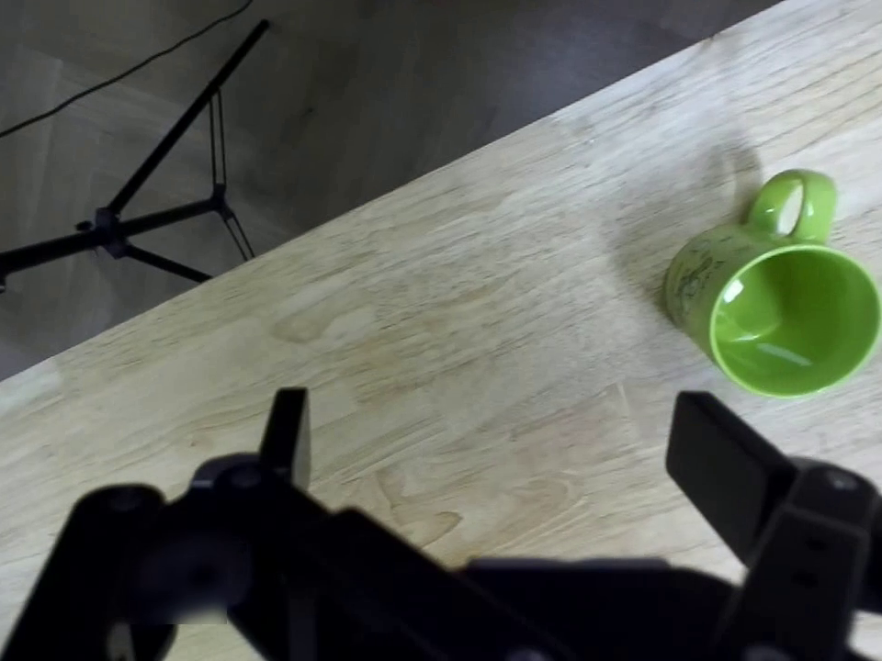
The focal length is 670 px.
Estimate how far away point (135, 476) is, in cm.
56.8
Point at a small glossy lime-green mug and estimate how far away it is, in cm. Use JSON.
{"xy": [797, 312], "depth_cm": 42.5}
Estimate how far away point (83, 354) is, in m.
0.543
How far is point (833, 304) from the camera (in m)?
0.392
